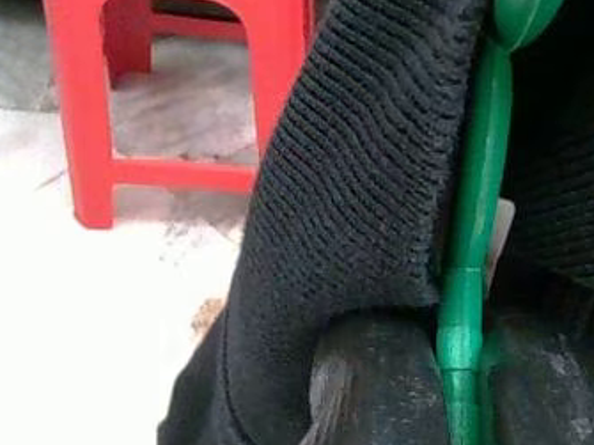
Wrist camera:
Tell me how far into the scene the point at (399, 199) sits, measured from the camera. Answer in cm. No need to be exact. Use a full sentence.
The point at (399, 199) is at a depth of 7cm.
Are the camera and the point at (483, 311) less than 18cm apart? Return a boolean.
True
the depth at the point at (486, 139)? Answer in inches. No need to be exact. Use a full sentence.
The distance between the lens and the point at (486, 139) is 3in.
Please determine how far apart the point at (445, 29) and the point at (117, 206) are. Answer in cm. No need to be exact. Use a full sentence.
Measured in 3D, the distance from the point at (445, 29) to the point at (117, 206) is 97cm.
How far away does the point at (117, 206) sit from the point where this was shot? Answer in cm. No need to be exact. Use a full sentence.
From where the picture was taken, the point at (117, 206) is about 101cm away.
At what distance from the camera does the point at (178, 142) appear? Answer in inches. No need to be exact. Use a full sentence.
The camera sees the point at (178, 142) at a depth of 43in.
